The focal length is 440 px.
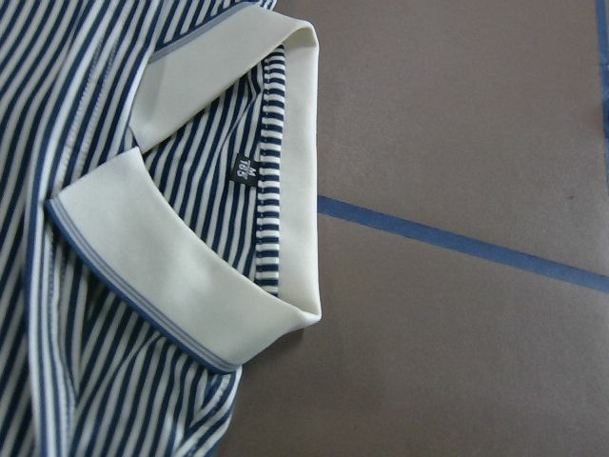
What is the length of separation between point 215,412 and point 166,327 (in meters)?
0.041

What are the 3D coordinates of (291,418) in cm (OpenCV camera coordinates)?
(-0.6, 8.6, 19.7)

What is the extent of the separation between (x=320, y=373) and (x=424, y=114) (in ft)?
0.543

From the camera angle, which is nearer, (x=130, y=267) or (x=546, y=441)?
(x=130, y=267)

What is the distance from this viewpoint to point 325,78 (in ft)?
0.857

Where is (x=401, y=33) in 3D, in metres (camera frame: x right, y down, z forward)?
(0.062, -0.126, 0.287)

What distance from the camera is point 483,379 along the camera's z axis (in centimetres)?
22.4

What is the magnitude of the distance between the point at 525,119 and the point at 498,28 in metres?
0.074

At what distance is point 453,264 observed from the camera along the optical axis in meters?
0.241

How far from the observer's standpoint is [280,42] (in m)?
0.235

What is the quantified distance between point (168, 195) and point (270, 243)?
2.13 inches

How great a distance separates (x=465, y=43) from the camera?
299mm

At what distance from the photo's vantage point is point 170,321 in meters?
0.186

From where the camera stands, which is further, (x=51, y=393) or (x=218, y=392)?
(x=218, y=392)

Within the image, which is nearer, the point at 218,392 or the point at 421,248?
the point at 218,392

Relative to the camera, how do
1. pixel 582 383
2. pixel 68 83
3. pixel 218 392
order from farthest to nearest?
pixel 582 383 > pixel 68 83 > pixel 218 392

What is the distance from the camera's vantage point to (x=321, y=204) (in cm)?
23.4

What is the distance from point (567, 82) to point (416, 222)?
0.173 metres

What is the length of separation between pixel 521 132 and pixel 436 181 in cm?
7.8

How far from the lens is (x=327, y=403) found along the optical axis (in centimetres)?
20.3

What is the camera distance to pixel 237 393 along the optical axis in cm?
19.6

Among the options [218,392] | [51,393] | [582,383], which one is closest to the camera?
[51,393]

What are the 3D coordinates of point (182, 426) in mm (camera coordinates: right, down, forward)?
(-52, 83, 184)
